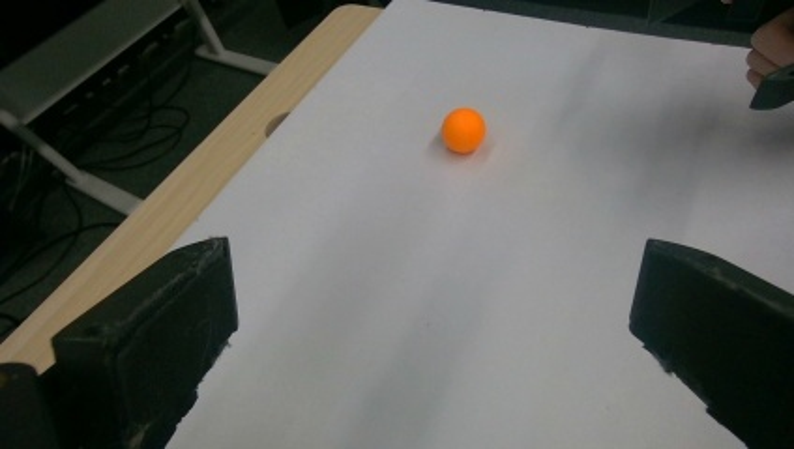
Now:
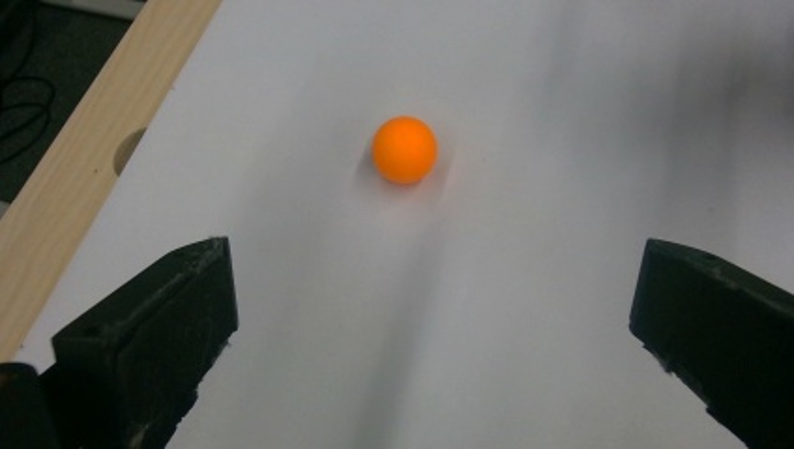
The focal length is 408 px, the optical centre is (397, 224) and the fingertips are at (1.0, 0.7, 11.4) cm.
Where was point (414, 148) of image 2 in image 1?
[470, 128]
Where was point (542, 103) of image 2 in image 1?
[564, 119]
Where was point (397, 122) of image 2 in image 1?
[462, 110]
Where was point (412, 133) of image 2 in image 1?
[470, 118]
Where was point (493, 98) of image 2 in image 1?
[530, 112]
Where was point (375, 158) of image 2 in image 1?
[444, 131]
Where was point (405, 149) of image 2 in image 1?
[464, 127]
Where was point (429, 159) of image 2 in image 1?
[479, 137]
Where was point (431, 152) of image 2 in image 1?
[481, 133]
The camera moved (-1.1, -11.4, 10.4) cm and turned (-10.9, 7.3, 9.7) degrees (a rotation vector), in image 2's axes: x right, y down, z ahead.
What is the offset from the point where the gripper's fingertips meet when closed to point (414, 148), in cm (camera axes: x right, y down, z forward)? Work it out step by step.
Same point in image 1: (470, 128)
Lens distortion: small
With the camera's turn undone = (470, 128) rotated by (10.9, -7.3, -9.7) degrees = (396, 36)
Shift in y = 36 - 148 = -112 px
Pixels from centre = 36 - 224 = -188 px
Depth = (focal length * move down - pixels from centre * move ahead) / shift = (408 * (-11.4) - (-188) * 10.4) / (-112) = (-4651.2 - (-1955.2)) / (-112) = -2696 / (-112) = 24.1 cm
Right of the camera = (x - centre x) * depth / focal length = (414 - 397) * 24.1 / 408 = 1.0 cm
Down from the camera = (y - centre y) * depth / focal length = (148 - 224) * 24.1 / 408 = -4.5 cm
From the fingertips = (right, down, depth) - fingertips = (1.0, -4.5, 24.1) - (1.0, 0.7, 11.4) = (0.0, -5.2, 12.7) cm
If I closed now, would that point be between the fingertips? no
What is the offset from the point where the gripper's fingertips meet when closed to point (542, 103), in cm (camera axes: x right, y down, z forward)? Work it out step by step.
Same point in image 1: (564, 119)
Lens distortion: small
With the camera's turn undone = (564, 119) rotated by (10.9, -7.3, -9.7) degrees = (489, 14)
Shift in y = 14 - 103 = -89 px
Pixels from centre = 14 - 224 = -210 px
Depth = (focal length * move down - pixels from centre * move ahead) / shift = (408 * (-11.4) - (-210) * 10.4) / (-89) = (-4651.2 - (-2184)) / (-89) = -2467.2 / (-89) = 27.7 cm
Right of the camera = (x - centre x) * depth / focal length = (542 - 397) * 27.7 / 408 = 9.8 cm
Down from the camera = (y - centre y) * depth / focal length = (103 - 224) * 27.7 / 408 = -8.2 cm
From the fingertips = (right, down, depth) - fingertips = (9.8, -8.2, 27.7) - (1.0, 0.7, 11.4) = (8.8, -8.9, 16.3) cm
If I closed now, would that point be between the fingertips? no
